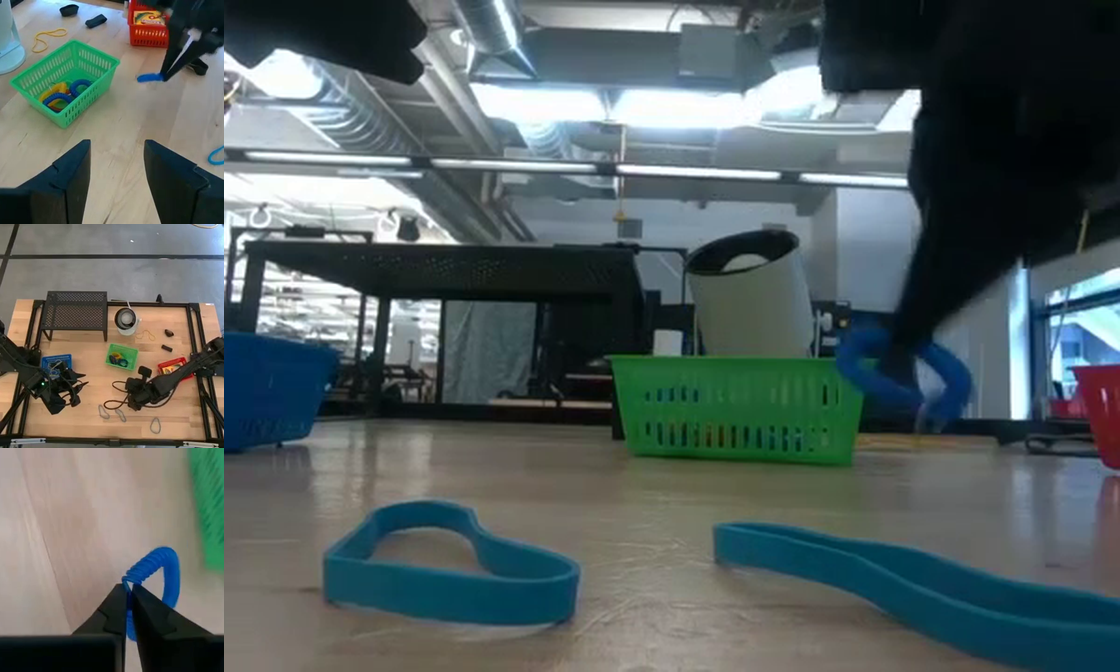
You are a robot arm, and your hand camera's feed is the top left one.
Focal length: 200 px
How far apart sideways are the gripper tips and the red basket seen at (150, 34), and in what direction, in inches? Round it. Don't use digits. Four inches right
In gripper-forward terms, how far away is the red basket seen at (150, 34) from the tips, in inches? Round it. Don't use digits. Fifteen inches
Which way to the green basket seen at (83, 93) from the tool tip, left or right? Left
